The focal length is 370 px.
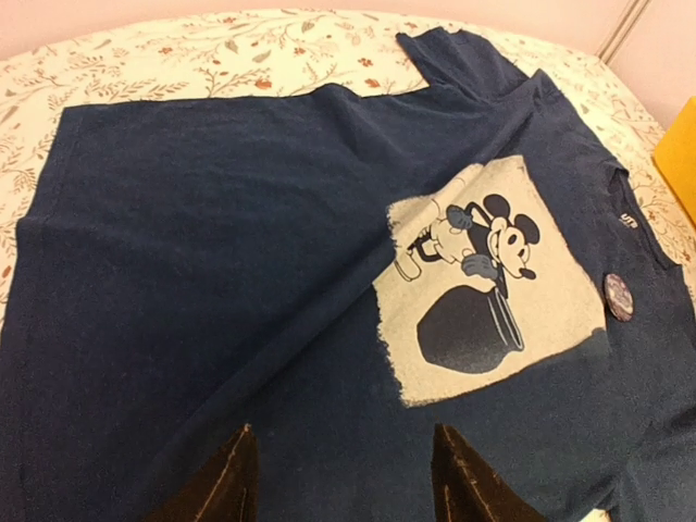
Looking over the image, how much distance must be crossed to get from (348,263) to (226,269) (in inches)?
2.93

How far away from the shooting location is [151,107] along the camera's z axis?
0.271 meters

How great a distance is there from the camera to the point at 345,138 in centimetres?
28.3

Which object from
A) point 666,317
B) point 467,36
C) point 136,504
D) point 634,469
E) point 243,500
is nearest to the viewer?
point 243,500

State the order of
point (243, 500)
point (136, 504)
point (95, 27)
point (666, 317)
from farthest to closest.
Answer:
point (95, 27), point (666, 317), point (136, 504), point (243, 500)

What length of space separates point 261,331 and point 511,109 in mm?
326

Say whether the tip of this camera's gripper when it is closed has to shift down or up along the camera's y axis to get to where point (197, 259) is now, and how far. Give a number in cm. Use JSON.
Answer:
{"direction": "up", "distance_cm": 5.0}

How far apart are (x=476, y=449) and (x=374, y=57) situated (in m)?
0.377

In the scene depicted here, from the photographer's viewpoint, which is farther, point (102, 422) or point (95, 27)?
point (95, 27)

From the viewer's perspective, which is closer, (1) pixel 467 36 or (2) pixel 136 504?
(2) pixel 136 504

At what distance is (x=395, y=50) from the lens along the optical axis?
381 mm

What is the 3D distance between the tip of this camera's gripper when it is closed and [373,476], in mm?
102

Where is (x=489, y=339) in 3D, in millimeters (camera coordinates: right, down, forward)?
(94, 54, 223)

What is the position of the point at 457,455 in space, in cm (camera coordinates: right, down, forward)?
(2.6, 4.6, 7.5)

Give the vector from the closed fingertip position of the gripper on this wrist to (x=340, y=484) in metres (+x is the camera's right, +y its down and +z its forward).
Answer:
(-0.002, 0.066, 0.073)

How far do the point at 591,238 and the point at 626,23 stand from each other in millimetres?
660

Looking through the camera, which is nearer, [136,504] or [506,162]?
[136,504]

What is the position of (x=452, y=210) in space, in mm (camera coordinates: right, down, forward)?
(82, -34, 270)

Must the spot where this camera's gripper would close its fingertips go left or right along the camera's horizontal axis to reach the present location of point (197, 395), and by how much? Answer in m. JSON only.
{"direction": "left", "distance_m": 0.078}

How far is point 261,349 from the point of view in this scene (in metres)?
0.191

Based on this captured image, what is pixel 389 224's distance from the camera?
0.825 feet

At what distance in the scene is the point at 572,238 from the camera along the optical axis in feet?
0.922

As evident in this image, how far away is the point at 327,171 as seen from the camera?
0.868 feet

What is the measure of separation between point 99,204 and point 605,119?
620 millimetres

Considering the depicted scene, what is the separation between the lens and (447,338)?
21.8cm

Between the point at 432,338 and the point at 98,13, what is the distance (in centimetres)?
50.1

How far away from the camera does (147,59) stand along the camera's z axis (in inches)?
12.03
